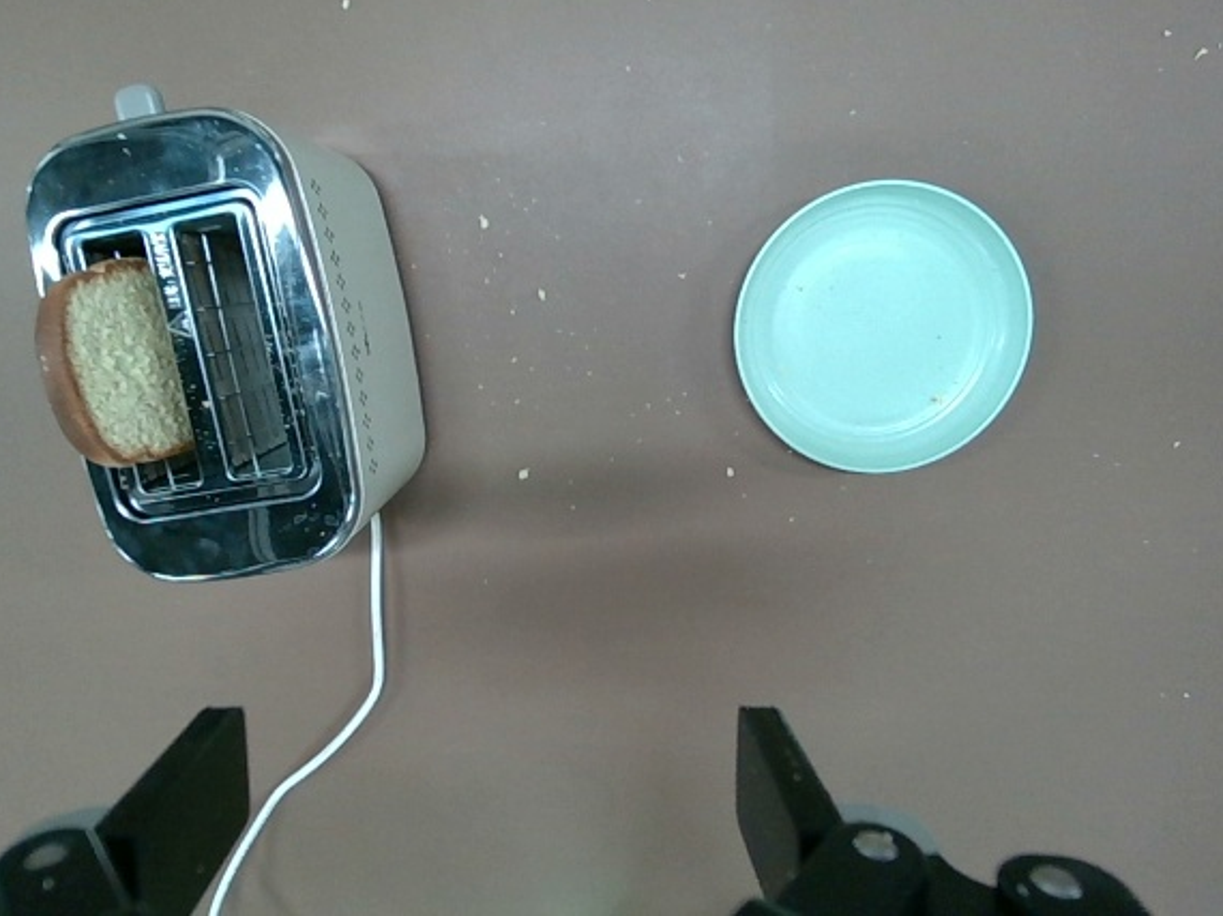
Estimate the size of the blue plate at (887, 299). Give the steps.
True span ≈ 19.8 cm
Edges: (776, 433), (990, 219)
Apparent span = √((990 − 776)² + (433 − 219)²) = 303 px
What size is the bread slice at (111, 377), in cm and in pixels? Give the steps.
True span ≈ 10.0 cm
Edges: (85, 270), (132, 464)
Apparent span = √((132 − 85)² + (464 − 270)²) = 200 px
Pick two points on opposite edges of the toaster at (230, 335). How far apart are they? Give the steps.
True span ≈ 24.1 cm
Edges: (177, 113), (286, 565)
Apparent span = √((286 − 177)² + (565 − 113)²) = 465 px
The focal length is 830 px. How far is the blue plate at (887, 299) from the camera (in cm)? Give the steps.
Depth = focal length × true span ÷ apparent span = 830 × 19.8 ÷ 303 = 54.2 cm
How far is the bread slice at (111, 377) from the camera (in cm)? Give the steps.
Depth = focal length × true span ÷ apparent span = 830 × 10.0 ÷ 200 = 41.5 cm
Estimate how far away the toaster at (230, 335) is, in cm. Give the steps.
Depth = focal length × true span ÷ apparent span = 830 × 24.1 ÷ 465 = 43.0 cm
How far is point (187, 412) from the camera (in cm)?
44.0
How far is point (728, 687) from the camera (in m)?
0.637
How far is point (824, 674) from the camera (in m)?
0.629
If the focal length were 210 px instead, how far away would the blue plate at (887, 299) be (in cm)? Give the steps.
Depth = focal length × true span ÷ apparent span = 210 × 19.8 ÷ 303 = 13.7 cm
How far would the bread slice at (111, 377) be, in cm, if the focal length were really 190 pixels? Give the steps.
Depth = focal length × true span ÷ apparent span = 190 × 10.0 ÷ 200 = 9.5 cm
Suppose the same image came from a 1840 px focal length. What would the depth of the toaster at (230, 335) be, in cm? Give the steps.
Depth = focal length × true span ÷ apparent span = 1840 × 24.1 ÷ 465 = 95.4 cm
